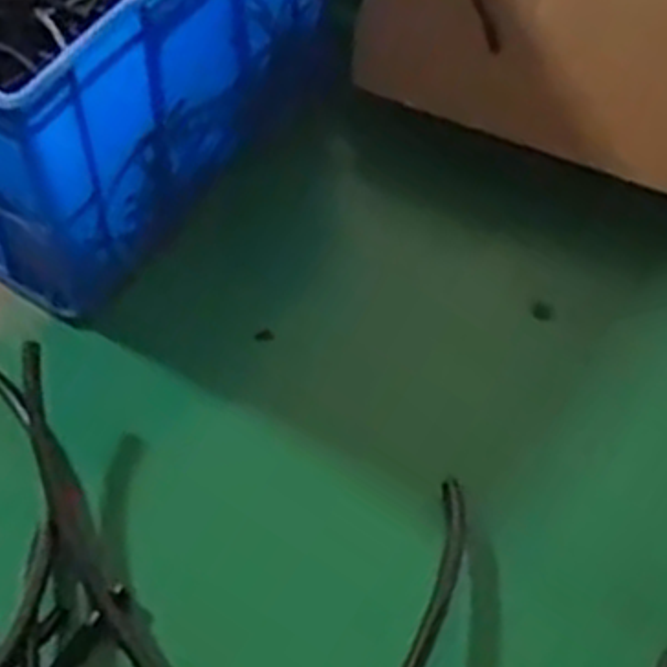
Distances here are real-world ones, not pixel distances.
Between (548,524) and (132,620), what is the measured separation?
315 millimetres

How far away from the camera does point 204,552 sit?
1.099 m

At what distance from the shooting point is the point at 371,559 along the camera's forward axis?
1144 millimetres

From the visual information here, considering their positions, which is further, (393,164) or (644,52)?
(393,164)

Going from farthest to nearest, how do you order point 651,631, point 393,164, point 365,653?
1. point 393,164
2. point 365,653
3. point 651,631

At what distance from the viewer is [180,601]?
106.0 cm

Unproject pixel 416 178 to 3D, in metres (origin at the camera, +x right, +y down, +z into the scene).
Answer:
(0.080, -0.149, 1.340)

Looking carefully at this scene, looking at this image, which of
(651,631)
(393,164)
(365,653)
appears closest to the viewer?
(651,631)

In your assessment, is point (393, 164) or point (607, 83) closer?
point (607, 83)

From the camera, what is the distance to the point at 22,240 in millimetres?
1162

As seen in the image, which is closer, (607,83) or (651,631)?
(651,631)

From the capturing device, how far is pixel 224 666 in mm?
1040

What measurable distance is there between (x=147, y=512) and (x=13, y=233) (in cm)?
26.4

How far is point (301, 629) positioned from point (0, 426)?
294 millimetres

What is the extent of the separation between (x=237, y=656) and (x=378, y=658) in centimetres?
11.9

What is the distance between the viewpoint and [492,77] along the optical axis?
1194mm

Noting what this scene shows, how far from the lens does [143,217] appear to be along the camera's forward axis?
4.082 ft

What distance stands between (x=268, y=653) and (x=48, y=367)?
289 mm

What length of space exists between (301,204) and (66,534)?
1.367 ft

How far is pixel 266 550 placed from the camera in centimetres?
111.9

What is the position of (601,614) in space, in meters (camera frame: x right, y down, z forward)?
(0.193, 0.203, 0.998)

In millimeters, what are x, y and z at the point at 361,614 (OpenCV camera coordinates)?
(23, 229, 1115)

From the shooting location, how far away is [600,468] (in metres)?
1.034
